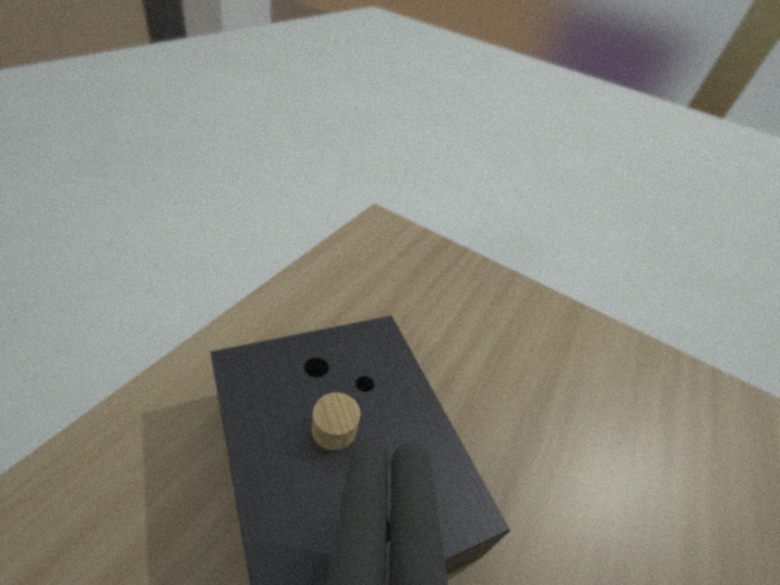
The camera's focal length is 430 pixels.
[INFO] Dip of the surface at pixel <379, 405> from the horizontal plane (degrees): 0 degrees
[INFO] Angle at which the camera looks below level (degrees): 43 degrees
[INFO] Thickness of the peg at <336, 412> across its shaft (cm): 1.5 cm
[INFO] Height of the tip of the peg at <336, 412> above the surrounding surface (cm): 1.1 cm
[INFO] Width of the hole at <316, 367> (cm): 1.0 cm
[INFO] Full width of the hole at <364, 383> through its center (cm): 0.8 cm
